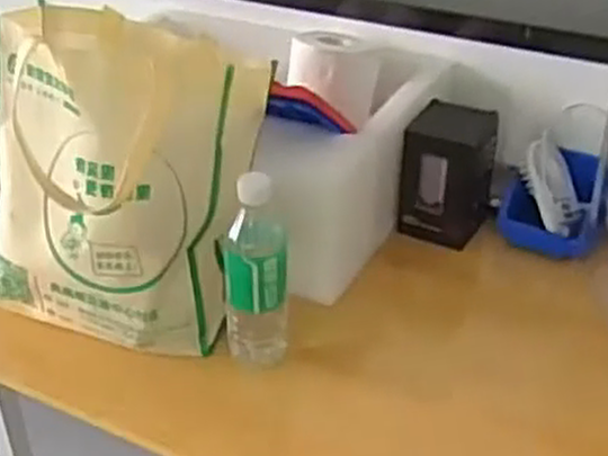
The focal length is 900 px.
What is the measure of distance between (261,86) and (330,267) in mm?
203

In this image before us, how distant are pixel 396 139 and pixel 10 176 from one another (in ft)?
1.39

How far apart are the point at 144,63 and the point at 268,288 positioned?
23.4cm

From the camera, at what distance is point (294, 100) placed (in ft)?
3.19

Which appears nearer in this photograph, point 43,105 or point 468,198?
point 43,105

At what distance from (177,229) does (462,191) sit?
1.178ft

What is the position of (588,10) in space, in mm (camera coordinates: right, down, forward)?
(349, -266, 1144)

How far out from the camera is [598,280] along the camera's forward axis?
1.04 metres

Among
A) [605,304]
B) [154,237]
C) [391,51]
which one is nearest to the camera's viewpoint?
[154,237]

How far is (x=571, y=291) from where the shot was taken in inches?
41.23

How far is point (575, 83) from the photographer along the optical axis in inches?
42.93

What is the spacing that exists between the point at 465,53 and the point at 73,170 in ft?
1.72

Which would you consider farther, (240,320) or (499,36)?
(499,36)

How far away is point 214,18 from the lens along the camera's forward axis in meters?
1.25

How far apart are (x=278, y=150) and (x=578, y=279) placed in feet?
1.26

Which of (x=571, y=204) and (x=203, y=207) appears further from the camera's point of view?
(x=571, y=204)

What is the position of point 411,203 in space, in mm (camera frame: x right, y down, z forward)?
(127, -29, 1079)

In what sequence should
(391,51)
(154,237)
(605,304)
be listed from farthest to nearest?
(391,51)
(605,304)
(154,237)

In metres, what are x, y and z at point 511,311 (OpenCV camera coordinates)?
(0.241, 0.098, 1.061)

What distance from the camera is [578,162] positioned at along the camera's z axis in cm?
110.7

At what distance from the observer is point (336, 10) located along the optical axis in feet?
4.07

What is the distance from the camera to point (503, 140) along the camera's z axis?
1.17 m

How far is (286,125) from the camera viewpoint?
0.97 metres
